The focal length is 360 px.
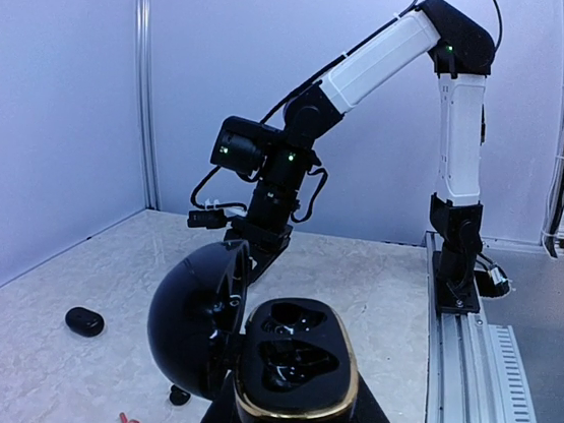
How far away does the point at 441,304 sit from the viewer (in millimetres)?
489

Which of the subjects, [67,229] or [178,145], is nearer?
[67,229]

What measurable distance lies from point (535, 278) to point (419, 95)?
43.2 centimetres

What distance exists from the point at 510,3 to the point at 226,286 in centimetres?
79.6

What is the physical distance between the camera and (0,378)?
1.052 feet

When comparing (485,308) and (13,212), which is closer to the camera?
(485,308)

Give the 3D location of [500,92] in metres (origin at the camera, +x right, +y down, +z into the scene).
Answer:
(0.448, -0.244, 0.615)

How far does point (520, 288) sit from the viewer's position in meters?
0.518

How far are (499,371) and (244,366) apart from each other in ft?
1.396

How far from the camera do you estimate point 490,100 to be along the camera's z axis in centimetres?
62.9

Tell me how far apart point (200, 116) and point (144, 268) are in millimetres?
423

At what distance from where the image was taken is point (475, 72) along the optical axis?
1.335 ft

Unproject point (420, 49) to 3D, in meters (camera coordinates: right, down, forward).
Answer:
(0.176, -0.207, 0.404)

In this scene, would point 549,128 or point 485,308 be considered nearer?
point 485,308

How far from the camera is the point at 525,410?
0.942 ft

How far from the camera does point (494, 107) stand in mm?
631

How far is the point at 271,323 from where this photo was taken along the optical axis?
8.1cm

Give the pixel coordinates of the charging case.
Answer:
(292, 363)
